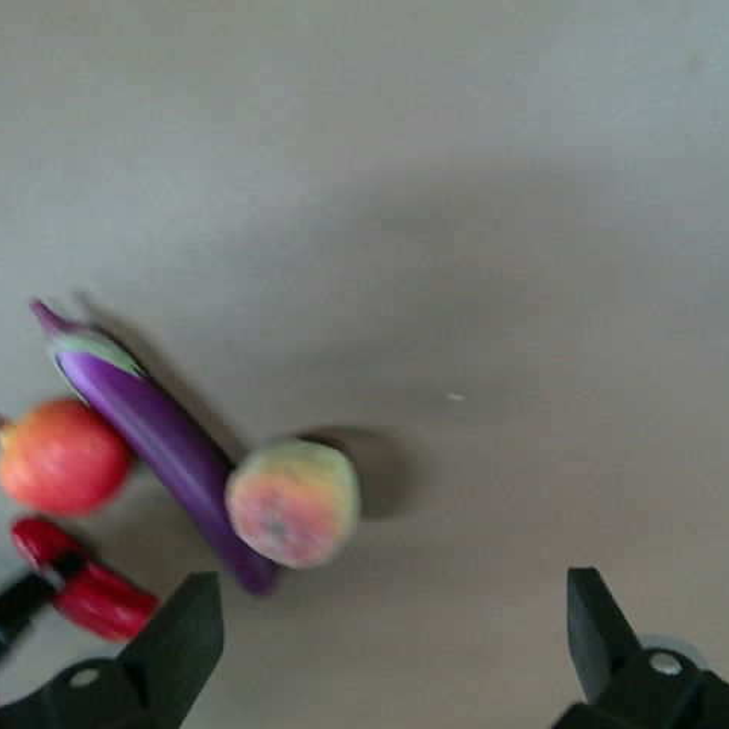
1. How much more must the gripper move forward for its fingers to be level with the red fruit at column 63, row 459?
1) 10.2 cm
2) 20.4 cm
2
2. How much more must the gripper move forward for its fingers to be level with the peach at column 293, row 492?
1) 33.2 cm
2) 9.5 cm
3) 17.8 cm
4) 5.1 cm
3
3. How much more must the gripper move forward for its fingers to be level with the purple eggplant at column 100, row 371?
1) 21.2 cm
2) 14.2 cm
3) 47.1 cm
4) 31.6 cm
1
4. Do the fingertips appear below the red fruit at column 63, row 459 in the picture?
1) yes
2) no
1
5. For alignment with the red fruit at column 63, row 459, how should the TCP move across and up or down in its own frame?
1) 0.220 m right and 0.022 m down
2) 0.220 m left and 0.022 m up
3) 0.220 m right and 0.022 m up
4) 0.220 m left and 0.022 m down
4
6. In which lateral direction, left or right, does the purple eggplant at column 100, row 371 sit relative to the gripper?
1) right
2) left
2
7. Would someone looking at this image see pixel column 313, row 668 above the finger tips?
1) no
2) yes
1
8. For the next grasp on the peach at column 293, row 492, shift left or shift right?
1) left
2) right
1
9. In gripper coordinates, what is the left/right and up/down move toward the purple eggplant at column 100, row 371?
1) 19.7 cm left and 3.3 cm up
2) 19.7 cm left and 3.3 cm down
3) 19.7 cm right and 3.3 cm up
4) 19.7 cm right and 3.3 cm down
1
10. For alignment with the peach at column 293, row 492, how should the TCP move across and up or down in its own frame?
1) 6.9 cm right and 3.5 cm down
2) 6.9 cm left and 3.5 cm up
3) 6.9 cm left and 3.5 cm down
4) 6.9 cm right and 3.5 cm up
3
